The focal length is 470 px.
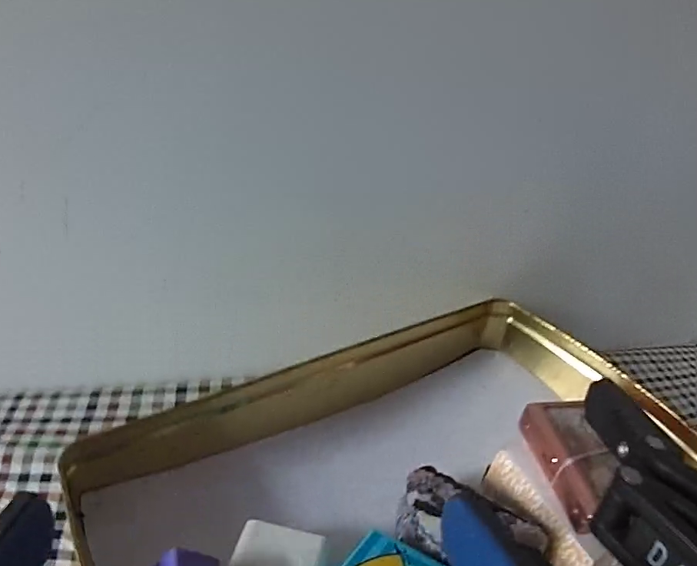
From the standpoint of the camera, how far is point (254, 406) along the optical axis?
0.236m

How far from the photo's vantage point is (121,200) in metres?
0.245

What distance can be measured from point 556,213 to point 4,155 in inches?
14.55

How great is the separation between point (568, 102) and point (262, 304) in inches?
10.27

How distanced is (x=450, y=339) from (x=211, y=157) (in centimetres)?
19.6

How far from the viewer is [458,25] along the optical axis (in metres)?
0.248

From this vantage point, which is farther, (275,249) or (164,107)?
(275,249)

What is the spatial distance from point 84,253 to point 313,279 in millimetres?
145

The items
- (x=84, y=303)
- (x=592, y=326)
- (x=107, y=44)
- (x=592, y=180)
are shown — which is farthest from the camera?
(x=592, y=326)

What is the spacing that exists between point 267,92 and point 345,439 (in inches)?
7.95

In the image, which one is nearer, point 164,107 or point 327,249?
point 164,107

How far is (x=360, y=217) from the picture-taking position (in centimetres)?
29.2

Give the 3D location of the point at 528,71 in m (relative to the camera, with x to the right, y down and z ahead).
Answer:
(0.124, -0.141, 0.273)

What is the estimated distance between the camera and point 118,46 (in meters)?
0.204

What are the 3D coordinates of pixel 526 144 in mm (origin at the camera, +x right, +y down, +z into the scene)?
(125, -97, 299)

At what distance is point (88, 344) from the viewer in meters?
0.278

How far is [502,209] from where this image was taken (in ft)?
1.042

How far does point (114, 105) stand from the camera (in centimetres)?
21.8

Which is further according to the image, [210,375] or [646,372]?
[646,372]

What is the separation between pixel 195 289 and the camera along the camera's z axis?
0.933 ft

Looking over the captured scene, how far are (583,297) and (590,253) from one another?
44 mm

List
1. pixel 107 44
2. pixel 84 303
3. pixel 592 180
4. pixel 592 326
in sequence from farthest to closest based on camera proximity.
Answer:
pixel 592 326 → pixel 592 180 → pixel 84 303 → pixel 107 44

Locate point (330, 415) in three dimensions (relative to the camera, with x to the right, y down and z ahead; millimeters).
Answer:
(-10, 80, 276)
